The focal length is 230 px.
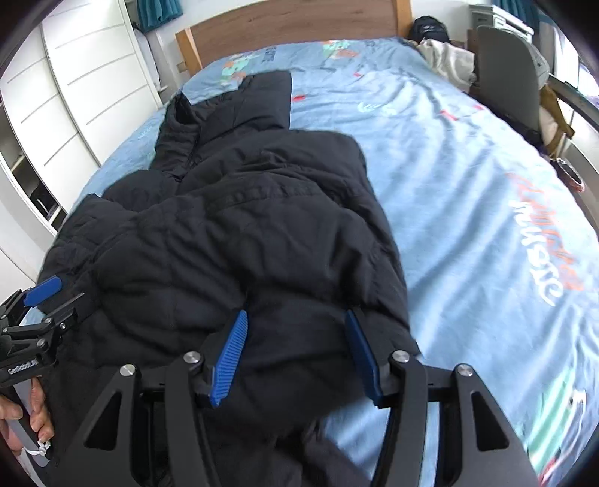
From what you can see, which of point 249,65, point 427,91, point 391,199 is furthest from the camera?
point 249,65

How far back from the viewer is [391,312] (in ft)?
0.36

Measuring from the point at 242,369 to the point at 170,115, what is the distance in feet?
1.50

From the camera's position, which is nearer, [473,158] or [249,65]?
[473,158]

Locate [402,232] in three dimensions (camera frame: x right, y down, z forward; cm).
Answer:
(10.2, -1.9, 20.4)

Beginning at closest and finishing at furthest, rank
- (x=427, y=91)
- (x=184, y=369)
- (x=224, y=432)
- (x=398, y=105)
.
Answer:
(x=184, y=369) → (x=224, y=432) → (x=398, y=105) → (x=427, y=91)

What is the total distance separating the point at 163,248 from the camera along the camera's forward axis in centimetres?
12.6

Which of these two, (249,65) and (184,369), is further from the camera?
(249,65)

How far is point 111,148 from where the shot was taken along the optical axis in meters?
0.90

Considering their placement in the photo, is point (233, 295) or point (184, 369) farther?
point (233, 295)

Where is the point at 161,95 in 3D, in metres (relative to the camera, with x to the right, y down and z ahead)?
(-1.080, -1.257, 1.288)

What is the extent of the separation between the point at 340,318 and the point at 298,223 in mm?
56

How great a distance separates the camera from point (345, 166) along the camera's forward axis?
0.17 metres

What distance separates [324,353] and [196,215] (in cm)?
10.9

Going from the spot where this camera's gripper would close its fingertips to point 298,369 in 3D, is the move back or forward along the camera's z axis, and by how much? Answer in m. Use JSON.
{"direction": "back", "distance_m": 0.025}

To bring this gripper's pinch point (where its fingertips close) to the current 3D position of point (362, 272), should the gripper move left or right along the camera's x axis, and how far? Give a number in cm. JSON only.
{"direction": "right", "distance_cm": 3.3}

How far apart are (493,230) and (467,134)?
9.66 inches

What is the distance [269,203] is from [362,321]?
82mm

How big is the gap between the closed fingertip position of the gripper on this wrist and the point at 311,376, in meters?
0.04

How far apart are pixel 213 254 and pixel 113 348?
9.9cm

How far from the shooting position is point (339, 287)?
0.394ft

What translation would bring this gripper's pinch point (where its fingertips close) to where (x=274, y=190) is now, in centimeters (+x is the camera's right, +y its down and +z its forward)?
(-1.4, -7.4, 0.7)

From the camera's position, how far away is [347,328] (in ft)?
0.35

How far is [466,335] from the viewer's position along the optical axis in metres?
0.13

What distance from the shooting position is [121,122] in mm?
927

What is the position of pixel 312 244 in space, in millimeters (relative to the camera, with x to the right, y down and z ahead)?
(8, -4, 122)

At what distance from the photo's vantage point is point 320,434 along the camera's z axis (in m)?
0.10
